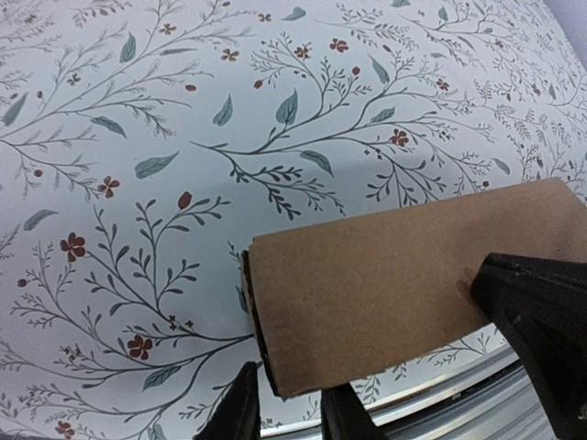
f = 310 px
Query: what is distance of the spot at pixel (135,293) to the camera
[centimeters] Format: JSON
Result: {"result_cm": 17.1}
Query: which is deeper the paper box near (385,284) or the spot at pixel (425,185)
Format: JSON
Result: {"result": "spot at pixel (425,185)"}
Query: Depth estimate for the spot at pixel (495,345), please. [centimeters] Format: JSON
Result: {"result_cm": 20.8}
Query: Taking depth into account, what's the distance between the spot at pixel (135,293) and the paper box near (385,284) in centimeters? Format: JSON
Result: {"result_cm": 15.0}
